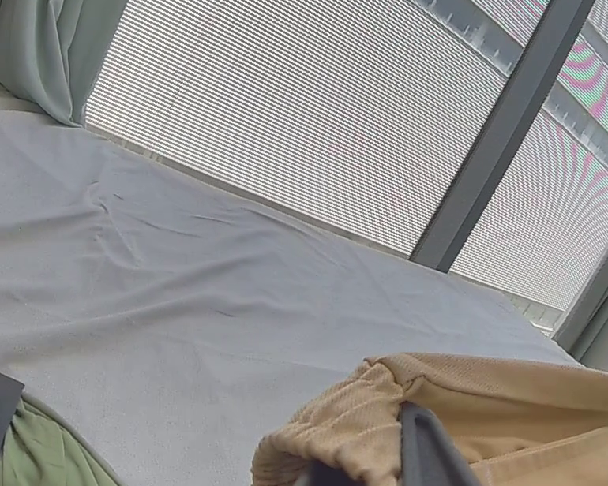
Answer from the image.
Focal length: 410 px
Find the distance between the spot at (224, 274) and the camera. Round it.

28 inches.

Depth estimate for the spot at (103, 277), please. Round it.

Roughly 20 inches from the viewpoint.

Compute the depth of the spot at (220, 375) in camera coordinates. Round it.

I'd say 19 inches.

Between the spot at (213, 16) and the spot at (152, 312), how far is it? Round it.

Around 34 inches.

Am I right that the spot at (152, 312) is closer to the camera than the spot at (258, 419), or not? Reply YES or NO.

NO.

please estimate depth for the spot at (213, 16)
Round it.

Looks like 40 inches.

